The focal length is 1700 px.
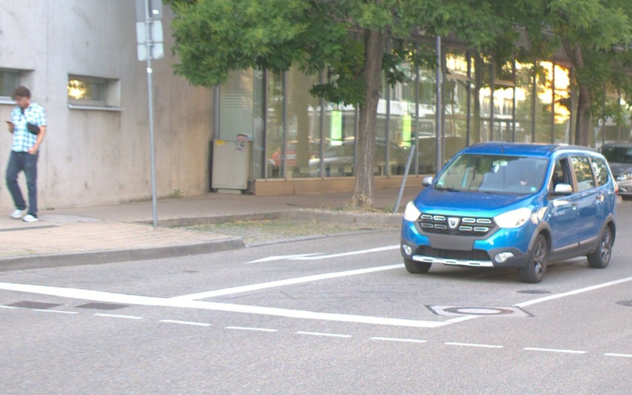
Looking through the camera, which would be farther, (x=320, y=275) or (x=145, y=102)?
(x=145, y=102)

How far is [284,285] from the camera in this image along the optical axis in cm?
1983

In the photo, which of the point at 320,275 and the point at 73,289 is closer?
the point at 73,289

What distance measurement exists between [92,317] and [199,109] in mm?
17317

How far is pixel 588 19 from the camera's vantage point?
91.3 ft

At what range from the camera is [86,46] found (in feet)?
91.4

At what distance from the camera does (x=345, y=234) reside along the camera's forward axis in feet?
93.6

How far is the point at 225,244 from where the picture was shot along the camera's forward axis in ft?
79.0

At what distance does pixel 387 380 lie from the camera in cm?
1252

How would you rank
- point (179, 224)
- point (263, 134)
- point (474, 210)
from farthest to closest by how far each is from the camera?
point (263, 134) → point (179, 224) → point (474, 210)

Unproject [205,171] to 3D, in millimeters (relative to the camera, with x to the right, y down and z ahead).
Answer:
(-2197, -506, 33850)

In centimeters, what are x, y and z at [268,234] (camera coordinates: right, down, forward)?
(-77, 60, 2757)

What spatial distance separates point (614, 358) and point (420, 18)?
550 inches

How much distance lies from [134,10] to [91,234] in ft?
22.2

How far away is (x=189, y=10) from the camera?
29024 millimetres

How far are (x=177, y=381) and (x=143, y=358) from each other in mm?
1325

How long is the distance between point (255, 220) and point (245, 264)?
612 cm

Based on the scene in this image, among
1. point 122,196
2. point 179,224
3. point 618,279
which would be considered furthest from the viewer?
point 122,196

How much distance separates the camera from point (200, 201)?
106ft

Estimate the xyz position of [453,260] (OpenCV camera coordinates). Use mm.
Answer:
(1656, 750, 20462)

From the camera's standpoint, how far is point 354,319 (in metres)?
16.8

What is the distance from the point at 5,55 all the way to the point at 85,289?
25.9 feet

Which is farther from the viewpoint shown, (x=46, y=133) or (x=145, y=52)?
(x=145, y=52)
